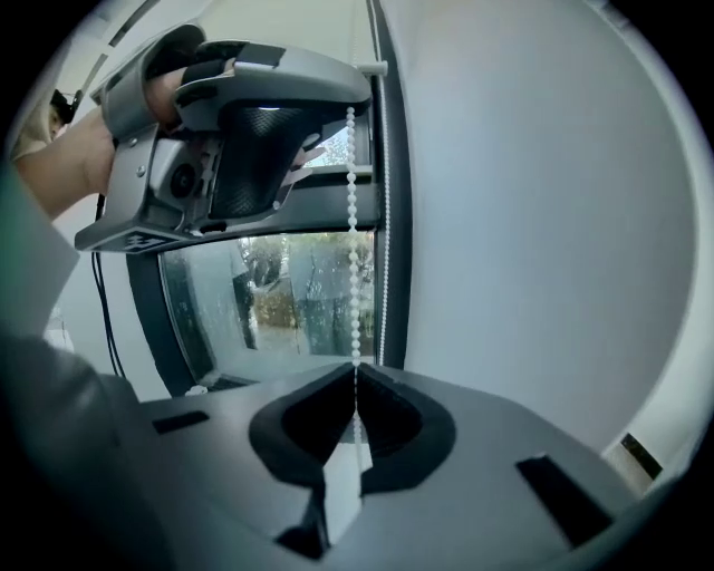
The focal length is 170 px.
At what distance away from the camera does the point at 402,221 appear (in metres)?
0.208

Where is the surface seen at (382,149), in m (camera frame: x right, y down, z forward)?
(0.037, -0.204, 0.217)

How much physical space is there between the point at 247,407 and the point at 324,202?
273 mm

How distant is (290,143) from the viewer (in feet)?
0.268

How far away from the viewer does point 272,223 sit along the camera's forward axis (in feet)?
0.867

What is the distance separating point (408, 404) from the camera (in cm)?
6.0

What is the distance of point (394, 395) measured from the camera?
6.9 centimetres

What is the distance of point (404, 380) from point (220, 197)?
15.0 centimetres

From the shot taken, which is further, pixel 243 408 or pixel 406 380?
pixel 406 380

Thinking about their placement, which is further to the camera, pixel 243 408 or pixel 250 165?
pixel 250 165

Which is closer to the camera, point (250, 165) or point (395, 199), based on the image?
point (250, 165)

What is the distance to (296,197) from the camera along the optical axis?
25.3 cm

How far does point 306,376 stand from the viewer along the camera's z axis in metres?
0.084

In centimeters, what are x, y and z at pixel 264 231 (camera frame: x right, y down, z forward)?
(-16.7, -9.4, 27.4)

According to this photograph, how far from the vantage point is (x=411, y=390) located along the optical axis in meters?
0.068

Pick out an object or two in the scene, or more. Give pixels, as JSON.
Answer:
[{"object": "white wall", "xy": [534, 223]}]

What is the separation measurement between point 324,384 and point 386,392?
3.1 centimetres

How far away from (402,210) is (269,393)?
224 mm
